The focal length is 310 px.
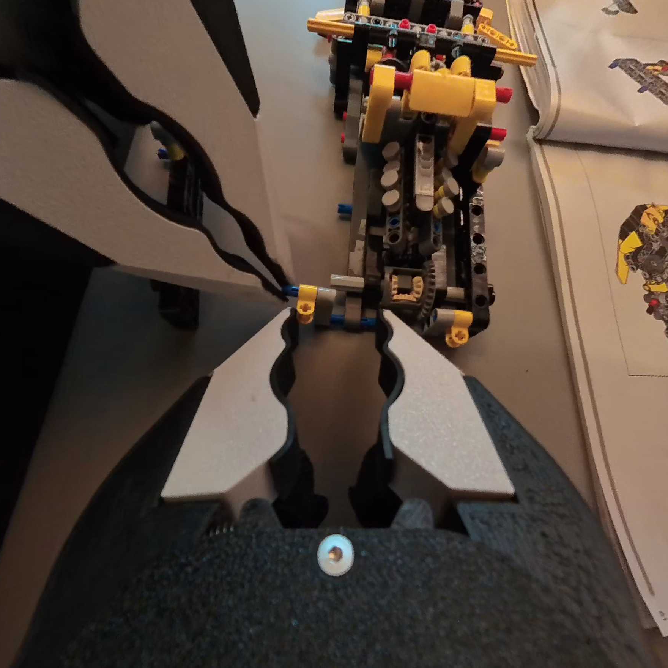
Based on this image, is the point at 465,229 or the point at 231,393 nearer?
the point at 231,393

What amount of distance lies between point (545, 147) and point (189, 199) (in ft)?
0.720

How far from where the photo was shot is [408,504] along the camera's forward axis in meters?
0.058

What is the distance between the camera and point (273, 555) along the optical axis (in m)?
0.049

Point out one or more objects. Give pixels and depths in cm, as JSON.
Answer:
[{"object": "open instruction booklet", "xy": [627, 295], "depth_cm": 17.2}, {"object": "blue pin", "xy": [291, 289], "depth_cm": 13.5}]

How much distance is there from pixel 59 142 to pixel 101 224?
1.8 cm

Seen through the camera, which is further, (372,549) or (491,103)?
(491,103)

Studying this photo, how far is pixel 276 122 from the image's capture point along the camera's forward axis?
0.190 metres

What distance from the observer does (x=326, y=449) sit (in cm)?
13.7

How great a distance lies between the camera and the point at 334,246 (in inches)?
6.64

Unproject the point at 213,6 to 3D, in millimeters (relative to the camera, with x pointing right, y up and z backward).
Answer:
(-28, 77, -76)

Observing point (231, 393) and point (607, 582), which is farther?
point (231, 393)

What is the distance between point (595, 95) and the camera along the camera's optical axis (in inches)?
7.74

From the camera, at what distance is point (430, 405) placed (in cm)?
8.2

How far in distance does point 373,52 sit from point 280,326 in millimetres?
157

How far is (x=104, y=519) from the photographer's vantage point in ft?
0.191

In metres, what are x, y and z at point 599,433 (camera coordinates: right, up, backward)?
(0.133, -0.050, -0.148)

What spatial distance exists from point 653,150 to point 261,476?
302 mm
